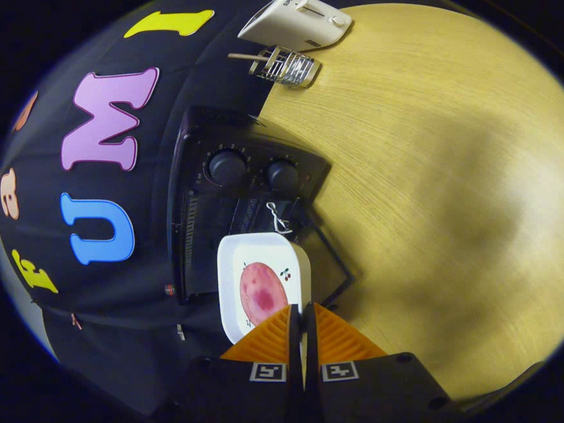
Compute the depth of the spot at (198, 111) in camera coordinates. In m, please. That's 0.268 meters.
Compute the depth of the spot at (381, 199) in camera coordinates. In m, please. That's 0.221 meters.
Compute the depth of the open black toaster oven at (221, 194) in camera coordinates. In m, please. That's 0.230 meters.
